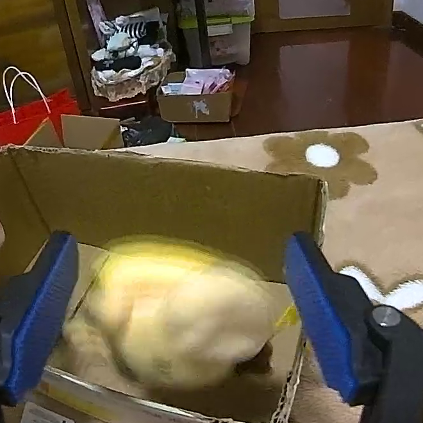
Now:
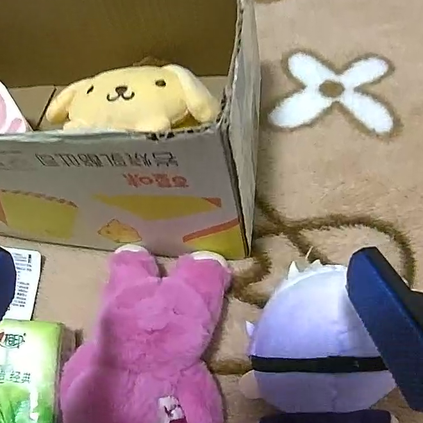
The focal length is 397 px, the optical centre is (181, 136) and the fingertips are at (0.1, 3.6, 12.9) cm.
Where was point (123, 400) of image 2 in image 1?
out of view
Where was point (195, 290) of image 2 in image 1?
out of view
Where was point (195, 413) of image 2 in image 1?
out of view
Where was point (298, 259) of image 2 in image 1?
out of view
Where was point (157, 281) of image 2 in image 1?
out of view
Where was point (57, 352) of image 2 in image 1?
out of view
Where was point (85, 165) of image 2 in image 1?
[146, 412]
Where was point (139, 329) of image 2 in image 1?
out of view
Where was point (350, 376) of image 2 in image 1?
out of view
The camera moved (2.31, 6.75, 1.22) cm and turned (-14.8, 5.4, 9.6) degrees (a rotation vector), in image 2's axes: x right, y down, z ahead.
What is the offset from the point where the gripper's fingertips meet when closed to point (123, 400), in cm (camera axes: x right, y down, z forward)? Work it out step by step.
In image 1: out of view, so can't triangulate
Estimated depth ≈ 13.2 cm
Right of the camera ≈ -2.3 cm
Down from the camera ≈ 10.5 cm
From the fingertips = (right, down, depth) - fingertips = (-2.3, 10.5, 13.2) - (0.1, 3.6, 12.9) = (-2.4, 6.9, 0.3) cm
Would the fingertips close on that exact spot? no
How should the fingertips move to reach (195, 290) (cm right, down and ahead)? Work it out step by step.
In image 1: out of view, so can't triangulate
Estimated depth ≈ 16.5 cm
Right of the camera ≈ 0.6 cm
Down from the camera ≈ 6.7 cm
From the fingertips = (right, down, depth) - fingertips = (0.6, 6.7, 16.5) - (0.1, 3.6, 12.9) = (0.5, 3.1, 3.6) cm
Would the fingertips close on that exact spot? no
